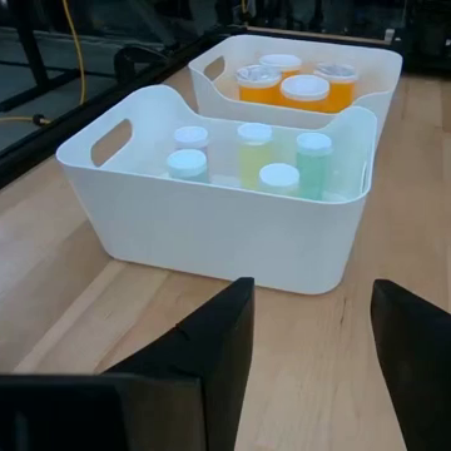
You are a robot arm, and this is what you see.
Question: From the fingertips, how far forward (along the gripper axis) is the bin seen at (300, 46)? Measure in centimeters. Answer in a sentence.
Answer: The bin seen at (300, 46) lies ahead of the gripper tips, along the gripper axis, by 40.8 centimeters.

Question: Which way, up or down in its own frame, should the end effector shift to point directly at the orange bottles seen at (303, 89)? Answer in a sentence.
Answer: In the gripper frame, pointing straight at the orange bottles seen at (303, 89) requires the gripper to move up.

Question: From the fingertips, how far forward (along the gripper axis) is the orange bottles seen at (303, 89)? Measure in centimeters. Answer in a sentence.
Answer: The orange bottles seen at (303, 89) lies ahead of the gripper tips, along the gripper axis, by 30.2 centimeters.

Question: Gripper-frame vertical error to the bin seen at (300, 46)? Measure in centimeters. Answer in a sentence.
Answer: In the gripper's frame, the vertical correction needed to align with the bin seen at (300, 46) is 9.3 centimeters up.

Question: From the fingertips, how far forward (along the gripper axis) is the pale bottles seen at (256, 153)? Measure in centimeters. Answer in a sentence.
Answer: The pale bottles seen at (256, 153) lies ahead of the gripper tips, along the gripper axis, by 22.2 centimeters.

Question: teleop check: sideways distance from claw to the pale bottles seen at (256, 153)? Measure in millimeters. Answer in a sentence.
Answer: Relative to the jaws, the side-to-side position of the pale bottles seen at (256, 153) is 28 millimeters to the left.

